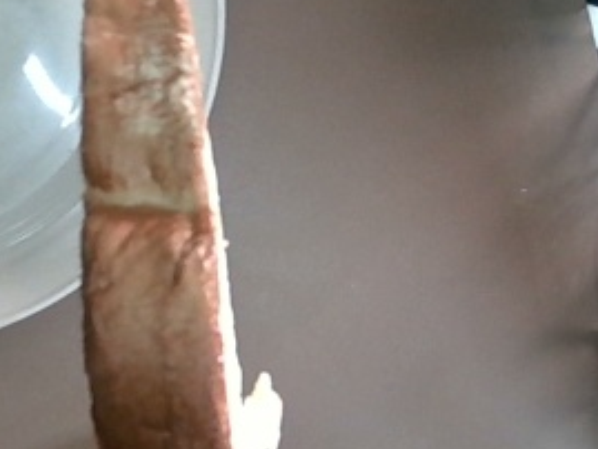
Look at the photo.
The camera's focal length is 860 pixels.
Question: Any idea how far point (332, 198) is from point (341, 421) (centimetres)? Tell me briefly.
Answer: Roughly 16.6 cm in a straight line.

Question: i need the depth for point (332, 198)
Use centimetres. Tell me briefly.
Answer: Close to 43.3 cm.

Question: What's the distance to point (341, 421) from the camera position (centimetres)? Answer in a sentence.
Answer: It's 53.0 cm away.

